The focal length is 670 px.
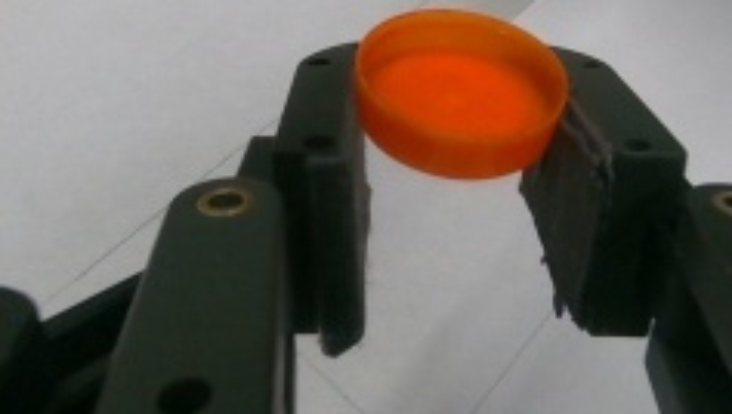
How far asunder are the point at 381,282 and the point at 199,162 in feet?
0.202

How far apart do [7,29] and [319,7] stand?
0.323 ft

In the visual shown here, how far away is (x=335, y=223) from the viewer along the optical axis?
0.281 ft

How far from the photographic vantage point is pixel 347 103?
0.096m

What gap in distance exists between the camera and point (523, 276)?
0.167 metres

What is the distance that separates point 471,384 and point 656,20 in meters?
0.136

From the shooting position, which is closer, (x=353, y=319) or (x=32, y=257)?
(x=353, y=319)

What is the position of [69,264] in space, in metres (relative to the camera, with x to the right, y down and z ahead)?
(-0.074, 0.014, 0.172)

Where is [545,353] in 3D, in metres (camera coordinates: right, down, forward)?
(0.042, 0.034, 0.157)

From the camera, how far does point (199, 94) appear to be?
7.84 inches

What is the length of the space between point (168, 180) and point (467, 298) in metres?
0.086

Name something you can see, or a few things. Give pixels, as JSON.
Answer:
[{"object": "orange cap", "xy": [458, 91]}]

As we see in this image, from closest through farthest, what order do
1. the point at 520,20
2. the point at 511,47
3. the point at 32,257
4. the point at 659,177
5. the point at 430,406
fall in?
the point at 659,177 → the point at 511,47 → the point at 430,406 → the point at 32,257 → the point at 520,20

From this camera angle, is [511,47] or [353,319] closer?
[353,319]

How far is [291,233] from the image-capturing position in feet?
0.286

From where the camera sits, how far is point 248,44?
0.685ft

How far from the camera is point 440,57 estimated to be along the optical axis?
0.371 feet

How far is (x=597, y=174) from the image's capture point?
3.34 inches
